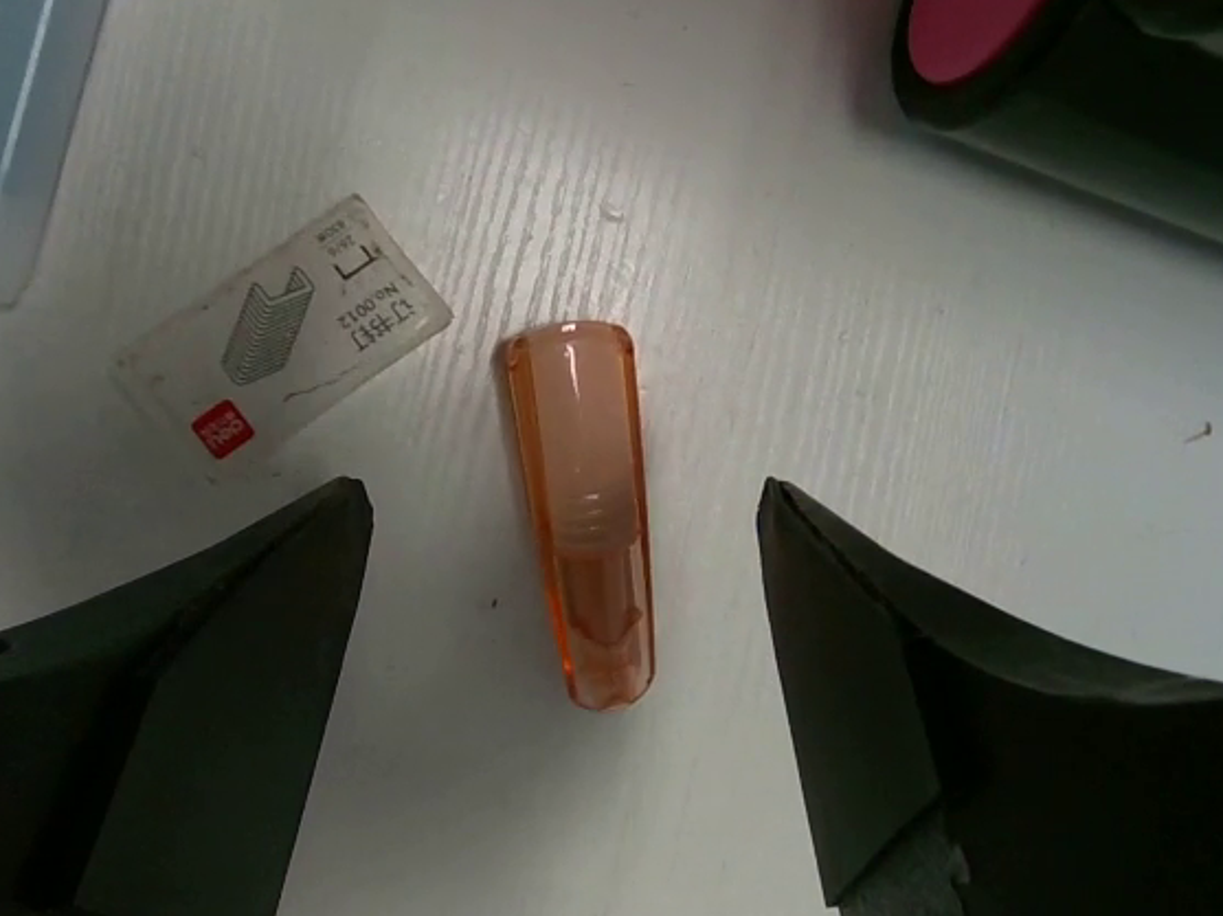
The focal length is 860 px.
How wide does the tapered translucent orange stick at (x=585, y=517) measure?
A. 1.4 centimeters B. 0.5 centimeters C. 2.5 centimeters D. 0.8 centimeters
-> C
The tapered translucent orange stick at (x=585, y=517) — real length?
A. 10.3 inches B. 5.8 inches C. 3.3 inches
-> C
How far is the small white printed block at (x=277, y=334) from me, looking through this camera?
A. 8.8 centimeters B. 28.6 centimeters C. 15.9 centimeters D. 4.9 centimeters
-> C
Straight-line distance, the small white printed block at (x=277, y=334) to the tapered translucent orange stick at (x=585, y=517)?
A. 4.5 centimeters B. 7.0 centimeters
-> B
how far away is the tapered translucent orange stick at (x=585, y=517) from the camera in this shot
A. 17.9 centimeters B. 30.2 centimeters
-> A
